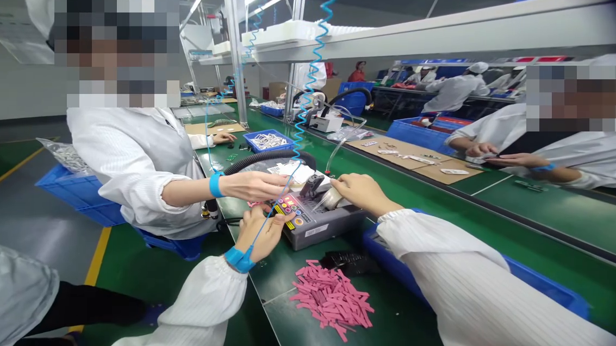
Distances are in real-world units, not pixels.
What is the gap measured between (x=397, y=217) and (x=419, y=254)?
6.2 cm

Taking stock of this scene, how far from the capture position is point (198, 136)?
77.4cm

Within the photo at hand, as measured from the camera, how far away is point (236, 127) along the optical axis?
108.8 centimetres

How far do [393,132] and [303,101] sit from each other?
1117 mm

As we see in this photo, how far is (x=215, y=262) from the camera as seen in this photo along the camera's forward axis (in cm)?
21.7

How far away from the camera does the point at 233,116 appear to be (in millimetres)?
1413

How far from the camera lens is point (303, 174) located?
46.1cm

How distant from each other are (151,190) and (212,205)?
0.713 feet

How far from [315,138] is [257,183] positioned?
1.066 m

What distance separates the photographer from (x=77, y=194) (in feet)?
2.412

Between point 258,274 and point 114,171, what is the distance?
42.2 centimetres

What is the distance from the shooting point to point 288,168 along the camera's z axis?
1.612 ft

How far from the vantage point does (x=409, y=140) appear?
2.035 metres

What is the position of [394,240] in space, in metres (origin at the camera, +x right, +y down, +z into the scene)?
(0.110, 0.119, 0.254)

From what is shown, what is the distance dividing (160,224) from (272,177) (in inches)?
29.85

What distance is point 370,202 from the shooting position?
1.064ft

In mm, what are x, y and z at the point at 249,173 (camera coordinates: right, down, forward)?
(-103, 1, 283)

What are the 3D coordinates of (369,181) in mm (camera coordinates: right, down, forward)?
(114, 23, 371)
